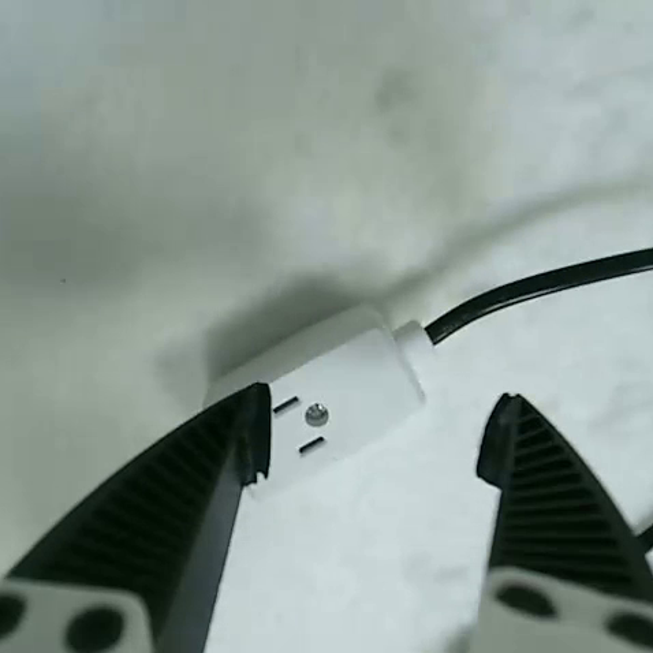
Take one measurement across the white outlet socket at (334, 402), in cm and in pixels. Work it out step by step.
Real size ≈ 3.5 cm
Opposite edges: (296, 335), (359, 447)
Size in pixels = √((359 - 296)² + (447 - 335)²) = 129 px
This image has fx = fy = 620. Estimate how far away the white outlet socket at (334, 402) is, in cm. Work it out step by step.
Distance = focal length · real size / size in pixels = 620 · 3.5 / 129 = 16.8 cm
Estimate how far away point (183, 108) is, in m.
0.149
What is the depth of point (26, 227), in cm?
15.4
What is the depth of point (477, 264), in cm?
16.5
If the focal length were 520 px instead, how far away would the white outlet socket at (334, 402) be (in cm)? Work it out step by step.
Distance = focal length · real size / size in pixels = 520 · 3.5 / 129 = 14.1 cm
